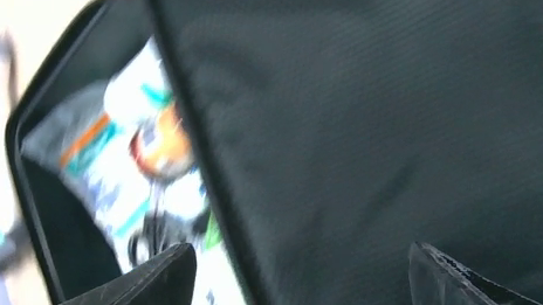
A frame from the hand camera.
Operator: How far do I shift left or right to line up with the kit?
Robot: right: 3.5 cm
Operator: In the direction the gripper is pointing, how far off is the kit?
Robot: about 7.4 cm
